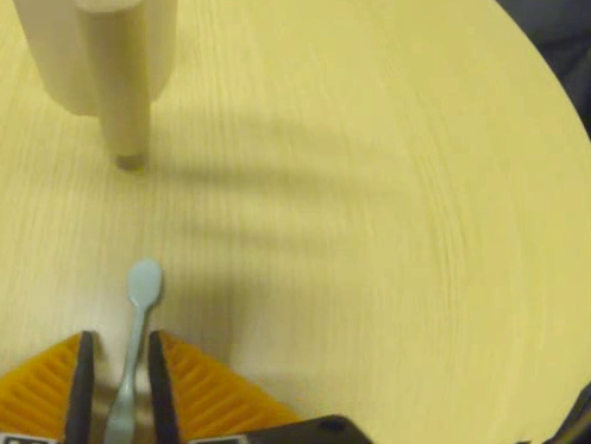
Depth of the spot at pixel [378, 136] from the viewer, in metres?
0.246 m
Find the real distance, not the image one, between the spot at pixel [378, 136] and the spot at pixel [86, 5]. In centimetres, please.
19.3 cm
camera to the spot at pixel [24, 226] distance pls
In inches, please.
6.0 in
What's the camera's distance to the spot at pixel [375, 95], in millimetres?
261 mm
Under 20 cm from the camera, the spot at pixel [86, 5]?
yep
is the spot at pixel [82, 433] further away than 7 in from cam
nope
